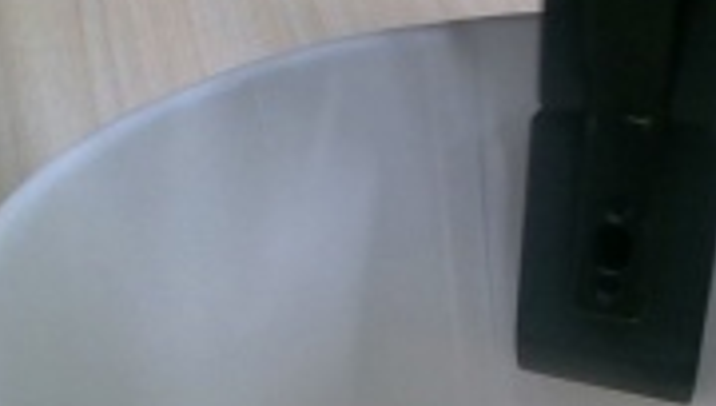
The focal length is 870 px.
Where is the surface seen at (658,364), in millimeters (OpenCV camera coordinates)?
(31, 17, 89)

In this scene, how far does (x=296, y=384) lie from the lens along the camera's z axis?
102mm

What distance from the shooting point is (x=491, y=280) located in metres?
0.11

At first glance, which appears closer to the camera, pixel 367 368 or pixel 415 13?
pixel 367 368

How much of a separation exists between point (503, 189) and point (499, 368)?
0.076ft

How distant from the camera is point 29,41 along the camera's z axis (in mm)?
198

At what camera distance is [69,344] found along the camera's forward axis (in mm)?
79

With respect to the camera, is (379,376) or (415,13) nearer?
(379,376)

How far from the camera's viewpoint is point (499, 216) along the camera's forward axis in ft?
0.37

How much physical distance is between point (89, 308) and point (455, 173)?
0.05 m

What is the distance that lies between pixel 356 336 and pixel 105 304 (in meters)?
0.03

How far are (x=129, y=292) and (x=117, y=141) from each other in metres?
0.02

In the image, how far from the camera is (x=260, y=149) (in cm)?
10.3

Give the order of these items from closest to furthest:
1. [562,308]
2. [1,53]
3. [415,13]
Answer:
[562,308] → [1,53] → [415,13]

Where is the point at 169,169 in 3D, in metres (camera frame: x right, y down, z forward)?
(-0.020, -0.004, 0.096)

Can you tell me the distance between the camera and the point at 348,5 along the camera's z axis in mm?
250

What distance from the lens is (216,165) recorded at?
100 mm

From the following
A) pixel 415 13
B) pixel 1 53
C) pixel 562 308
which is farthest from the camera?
pixel 415 13

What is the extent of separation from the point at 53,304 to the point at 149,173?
0.02m

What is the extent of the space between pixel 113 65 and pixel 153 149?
11.7cm

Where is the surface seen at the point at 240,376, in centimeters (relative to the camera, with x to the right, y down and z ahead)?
(-1.3, 1.9, 9.8)

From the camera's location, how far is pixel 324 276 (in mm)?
107
